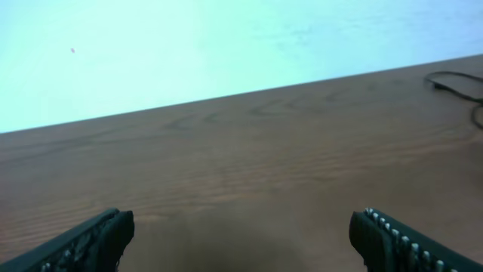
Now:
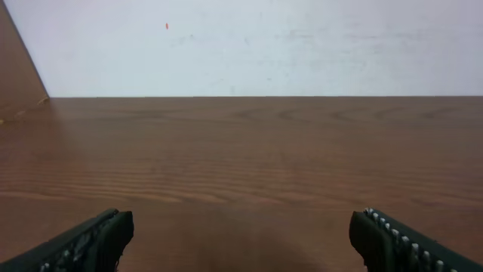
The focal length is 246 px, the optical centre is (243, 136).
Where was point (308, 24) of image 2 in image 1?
[216, 31]
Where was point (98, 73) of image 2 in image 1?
[2, 107]
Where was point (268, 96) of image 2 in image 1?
[193, 101]
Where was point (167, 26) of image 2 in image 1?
[73, 51]
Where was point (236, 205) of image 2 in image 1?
[176, 219]
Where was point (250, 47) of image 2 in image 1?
[166, 59]
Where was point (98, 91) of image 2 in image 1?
[7, 125]
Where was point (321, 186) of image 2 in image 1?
[245, 183]
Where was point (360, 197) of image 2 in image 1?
[276, 186]
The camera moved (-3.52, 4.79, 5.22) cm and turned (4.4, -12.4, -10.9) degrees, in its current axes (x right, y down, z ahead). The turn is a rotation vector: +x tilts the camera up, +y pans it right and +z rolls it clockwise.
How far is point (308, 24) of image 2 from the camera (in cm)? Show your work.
In image 1: (216, 31)
Lens distortion: small
Corrected for the turn = (216, 31) rotated by (-4.4, 12.4, 10.9) degrees = (287, 54)
Disparity in y = 54 − 24 = 30 px
Pixels from centre = 54 − 136 = -82 px
Depth = (focal length × move down − pixels from centre × move ahead) ÷ disparity = (246 × 4.79 − (-82) × 5.22) ÷ 30 = (1178.34 − (-428.04)) ÷ 30 = 1606.38 ÷ 30 = 53.5 cm
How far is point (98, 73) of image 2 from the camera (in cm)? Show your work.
In image 1: (2, 107)
Lens distortion: small
Corrected for the turn = (2, 107) rotated by (-4.4, 12.4, 10.9) degrees = (97, 96)
Disparity in y = 96 − 73 = 23 px
Pixels from centre = 96 − 136 = -40 px
Depth = (focal length × move down − pixels from centre × move ahead) ÷ disparity = (246 × 4.79 − (-40) × 5.22) ÷ 23 = (1178.34 − (-208.8)) ÷ 23 = 1387.14 ÷ 23 = 60.3 cm
